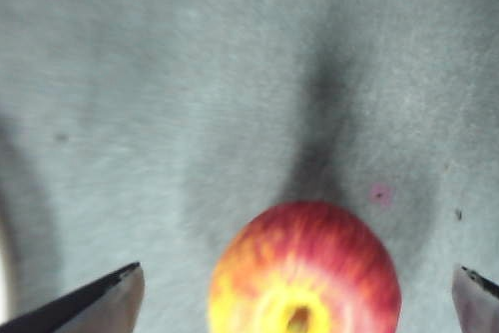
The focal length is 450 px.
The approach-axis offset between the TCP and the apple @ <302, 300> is 1.5 centimetres.
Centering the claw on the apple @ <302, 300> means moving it 0.2 centimetres left and 1.9 centimetres down.
